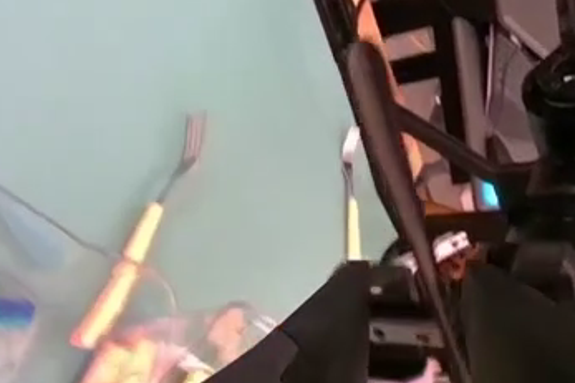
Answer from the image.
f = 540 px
In the wrist camera's image, what's the vertical gap between the orange-handled utensil at (100, 320) and the gripper's pointing direction? I need it in cm. Positive means down.
=> 15.4
Compared with the jaws, is the orange-handled utensil at (100, 320) on the left or the right?
=> left
